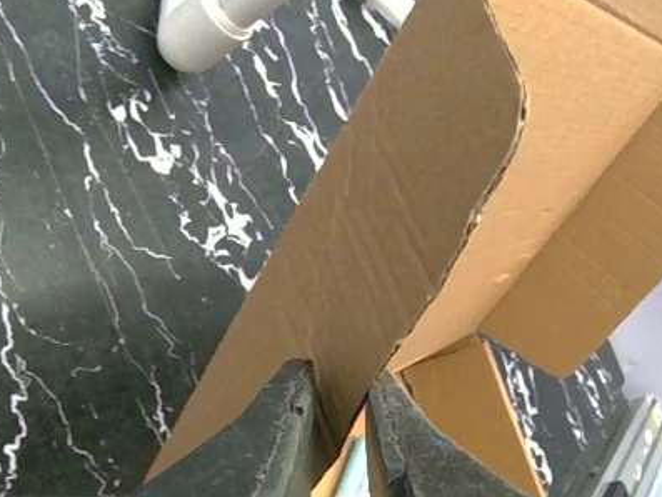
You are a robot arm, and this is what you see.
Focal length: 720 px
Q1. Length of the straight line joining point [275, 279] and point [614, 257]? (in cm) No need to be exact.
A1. 20

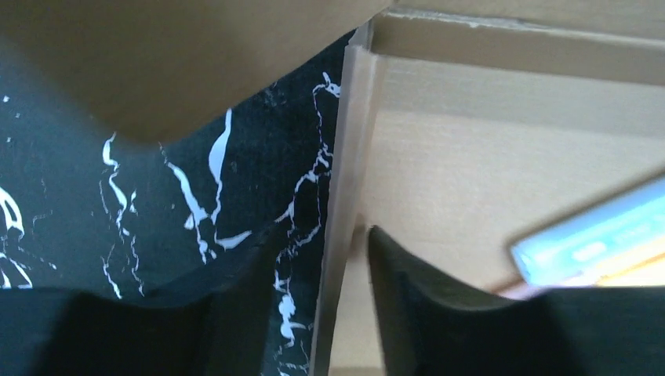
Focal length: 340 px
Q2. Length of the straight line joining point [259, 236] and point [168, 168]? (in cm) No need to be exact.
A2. 6

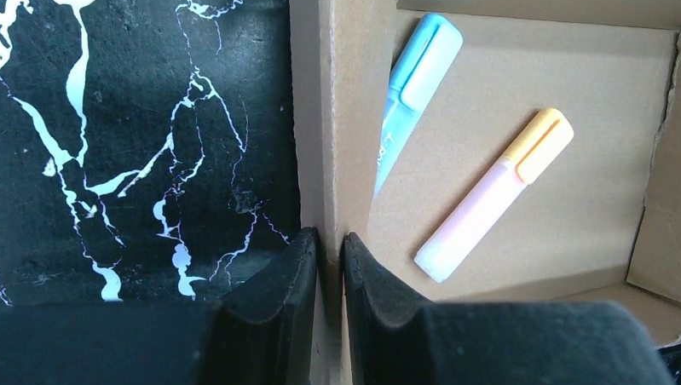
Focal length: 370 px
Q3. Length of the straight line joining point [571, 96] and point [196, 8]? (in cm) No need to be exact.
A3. 21

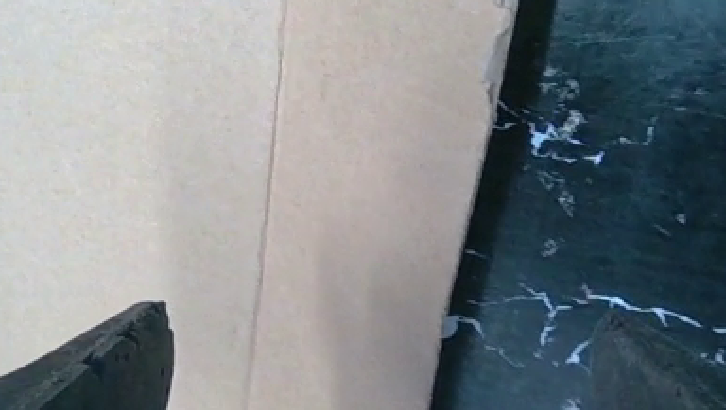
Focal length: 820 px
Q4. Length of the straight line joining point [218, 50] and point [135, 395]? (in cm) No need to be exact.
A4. 10

